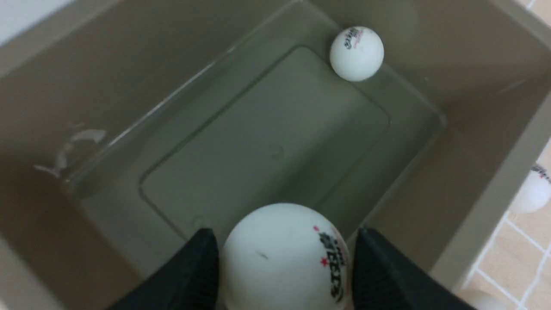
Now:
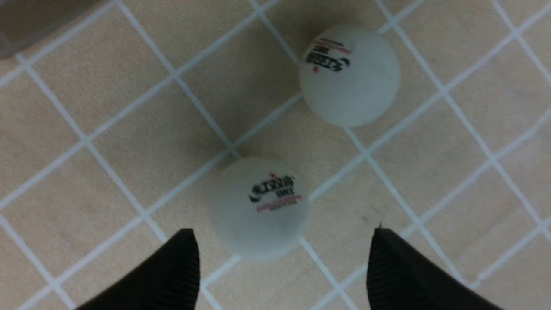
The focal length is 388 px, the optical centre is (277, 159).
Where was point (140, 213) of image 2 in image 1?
out of view
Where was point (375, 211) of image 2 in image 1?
out of view
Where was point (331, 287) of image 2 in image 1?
out of view
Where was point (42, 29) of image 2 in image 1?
out of view
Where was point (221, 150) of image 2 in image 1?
out of view
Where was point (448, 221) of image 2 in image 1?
out of view
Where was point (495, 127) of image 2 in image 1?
out of view
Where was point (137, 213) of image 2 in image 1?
out of view
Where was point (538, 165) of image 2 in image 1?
out of view
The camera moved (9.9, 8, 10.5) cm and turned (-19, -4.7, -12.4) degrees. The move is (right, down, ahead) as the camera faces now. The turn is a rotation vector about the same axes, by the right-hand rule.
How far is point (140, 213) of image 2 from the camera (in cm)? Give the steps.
Same point in image 1: out of view, so can't triangulate
Depth by eye ~ 17.1 cm
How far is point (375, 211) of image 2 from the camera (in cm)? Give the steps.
Same point in image 1: out of view, so can't triangulate
Depth by eye ~ 18.4 cm
